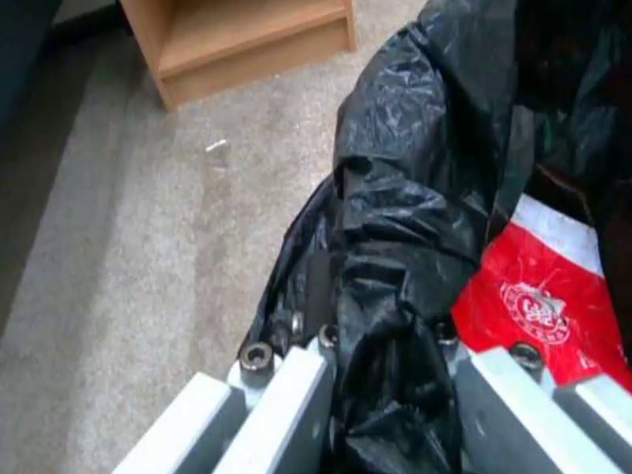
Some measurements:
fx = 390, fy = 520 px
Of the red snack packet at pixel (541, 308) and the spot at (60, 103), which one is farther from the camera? spot at (60, 103)
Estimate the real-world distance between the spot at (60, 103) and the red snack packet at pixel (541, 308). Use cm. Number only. 104
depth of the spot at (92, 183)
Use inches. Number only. 29
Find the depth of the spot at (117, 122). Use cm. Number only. 83
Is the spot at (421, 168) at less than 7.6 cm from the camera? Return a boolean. false
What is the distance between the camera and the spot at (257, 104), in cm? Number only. 76
